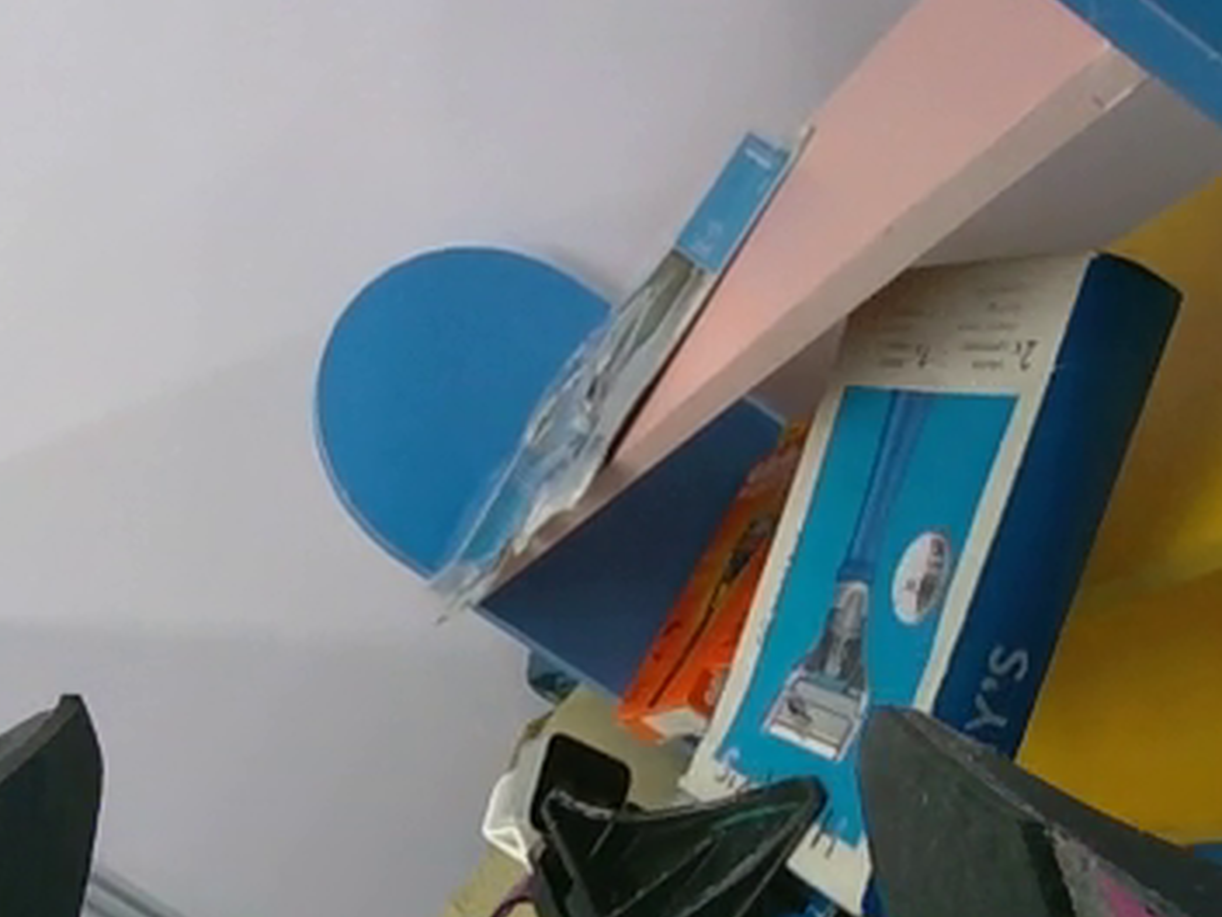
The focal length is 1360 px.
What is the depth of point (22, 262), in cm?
87.8
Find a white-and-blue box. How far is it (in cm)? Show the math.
Position in the image: (991, 380)
Edge pixels: (808, 879), (1034, 259)
Size in pixels = sqrt((1034 - 808)^2 + (879 - 259)^2) = 660 px
Actual size: about 18.9 cm
Depth = focal length * actual size / size in pixels = 1360 * 18.9 / 660 = 38.9 cm
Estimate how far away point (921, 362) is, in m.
0.426
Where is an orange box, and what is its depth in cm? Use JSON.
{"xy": [675, 692], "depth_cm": 65.3}
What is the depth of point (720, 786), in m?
0.445
